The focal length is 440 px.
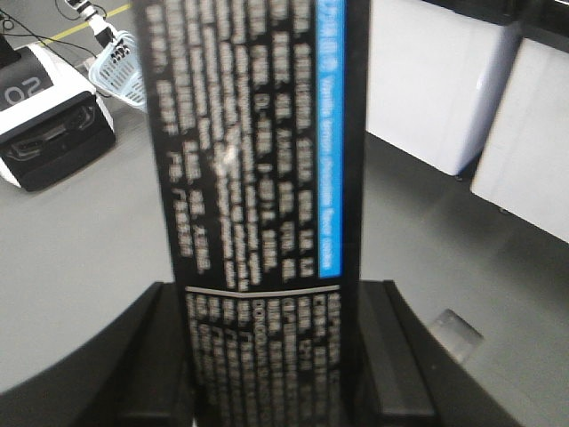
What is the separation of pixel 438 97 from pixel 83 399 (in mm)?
1057

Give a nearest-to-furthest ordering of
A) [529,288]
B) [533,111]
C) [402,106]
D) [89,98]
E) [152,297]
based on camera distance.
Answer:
[152,297]
[533,111]
[402,106]
[529,288]
[89,98]

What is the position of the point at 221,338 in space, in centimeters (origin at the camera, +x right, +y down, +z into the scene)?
(-1.1, 2.9, 8.8)

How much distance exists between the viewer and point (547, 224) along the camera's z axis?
3.250 ft

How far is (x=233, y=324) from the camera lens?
8.6 cm

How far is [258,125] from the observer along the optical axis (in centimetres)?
7.1

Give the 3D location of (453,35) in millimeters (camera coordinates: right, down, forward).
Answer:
(361, -322, 896)

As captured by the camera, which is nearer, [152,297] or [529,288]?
[152,297]

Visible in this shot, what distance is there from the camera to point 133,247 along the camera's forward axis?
57.94 inches

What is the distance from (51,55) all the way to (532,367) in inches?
74.80

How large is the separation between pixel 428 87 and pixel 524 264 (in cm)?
65.3

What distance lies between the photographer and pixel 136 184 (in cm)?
166.4

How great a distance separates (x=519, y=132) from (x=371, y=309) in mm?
960

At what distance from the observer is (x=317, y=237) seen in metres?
0.077

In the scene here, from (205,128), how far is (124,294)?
1.400 meters

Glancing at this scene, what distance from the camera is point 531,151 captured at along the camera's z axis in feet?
3.017

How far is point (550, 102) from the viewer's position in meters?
0.832

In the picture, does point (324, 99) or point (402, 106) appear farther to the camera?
point (402, 106)

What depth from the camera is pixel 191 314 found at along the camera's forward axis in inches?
3.41

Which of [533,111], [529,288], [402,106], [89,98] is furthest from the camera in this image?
[89,98]

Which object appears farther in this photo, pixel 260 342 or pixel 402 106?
pixel 402 106

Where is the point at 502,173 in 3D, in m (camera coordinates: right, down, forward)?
(0.514, -0.048, 1.002)

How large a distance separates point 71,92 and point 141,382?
1751mm
